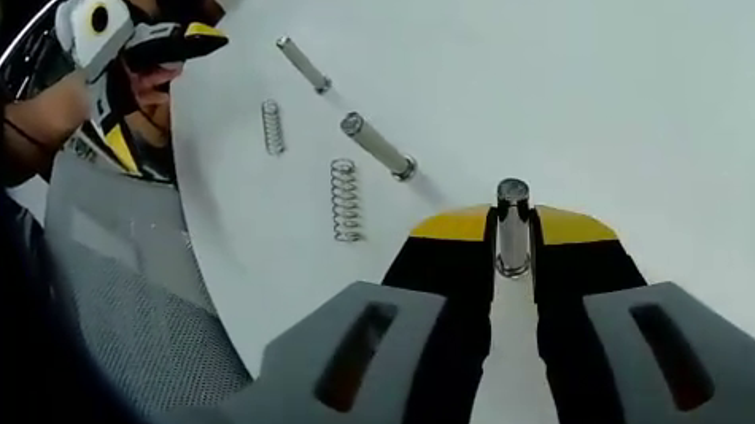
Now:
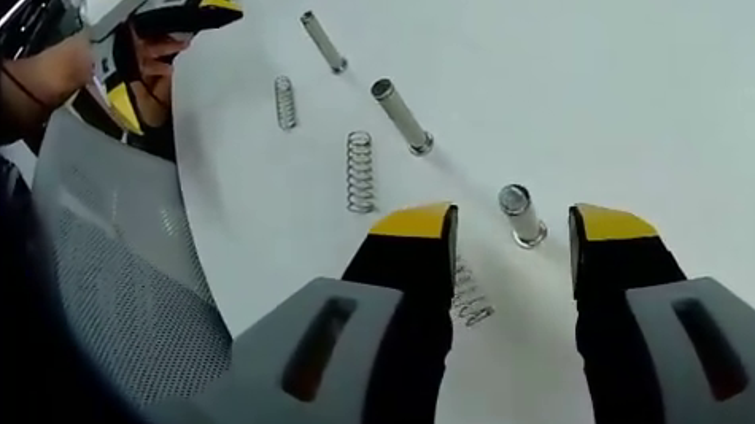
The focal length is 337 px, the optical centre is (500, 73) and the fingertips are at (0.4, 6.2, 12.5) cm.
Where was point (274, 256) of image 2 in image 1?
[272, 282]
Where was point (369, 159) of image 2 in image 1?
[353, 187]
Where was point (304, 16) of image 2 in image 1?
[283, 42]
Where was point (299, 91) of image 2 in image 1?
[285, 114]
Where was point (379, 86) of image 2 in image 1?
[348, 122]
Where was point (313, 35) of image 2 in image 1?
[293, 59]
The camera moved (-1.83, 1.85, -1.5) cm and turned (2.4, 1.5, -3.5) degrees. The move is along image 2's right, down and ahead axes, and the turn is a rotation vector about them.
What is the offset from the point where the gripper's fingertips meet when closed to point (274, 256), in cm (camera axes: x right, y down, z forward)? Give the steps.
In image 1: (272, 282)
Lens distortion: too large to triangulate
Depth by eye ≈ 15.3 cm
Right of the camera ≈ -14.3 cm
Down from the camera ≈ 11.6 cm
Offset = (right, down, depth) − fingertips = (-14.3, 11.6, 15.3) − (0.4, 6.2, 12.5) = (-14.7, 5.4, 2.8) cm
If I closed now, would that point be between the fingertips? no
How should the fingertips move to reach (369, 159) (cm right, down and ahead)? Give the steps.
In image 1: (353, 187)
Lens distortion: too large to triangulate
Depth by eye ≈ 19.9 cm
Right of the camera ≈ -8.4 cm
Down from the camera ≈ 5.5 cm
Offset = (right, down, depth) − fingertips = (-8.4, 5.5, 19.9) − (0.4, 6.2, 12.5) = (-8.8, -0.7, 7.4) cm
If I closed now, would that point be between the fingertips? no
